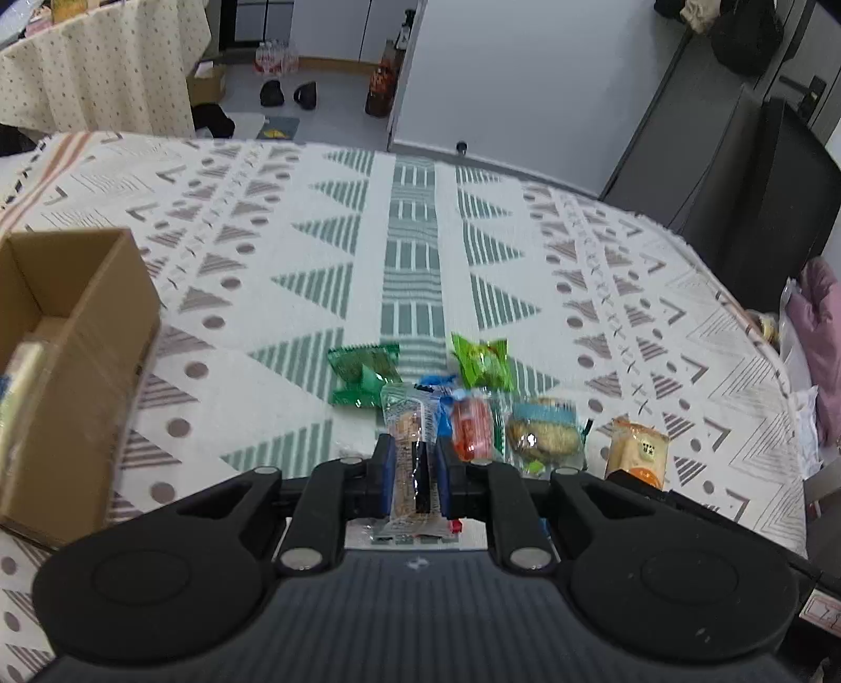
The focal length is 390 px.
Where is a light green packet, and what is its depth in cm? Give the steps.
Location: (484, 363)
Edges: (480, 388), (484, 342)
Span in pixels = sqrt((484 - 480)**2 + (388 - 342)**2) = 46 px
True span ~ 3.5 cm
Depth = focal length * true span / span in pixels = 390 * 3.5 / 46 = 29.7 cm
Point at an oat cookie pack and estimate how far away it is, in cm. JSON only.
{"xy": [544, 434], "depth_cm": 27.1}
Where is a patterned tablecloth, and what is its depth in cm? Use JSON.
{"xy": [316, 237], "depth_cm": 37.5}
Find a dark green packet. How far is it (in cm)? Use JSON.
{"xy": [363, 373], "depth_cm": 25.6}
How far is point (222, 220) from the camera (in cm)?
36.3
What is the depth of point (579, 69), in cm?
105.4
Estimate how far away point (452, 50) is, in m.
1.051
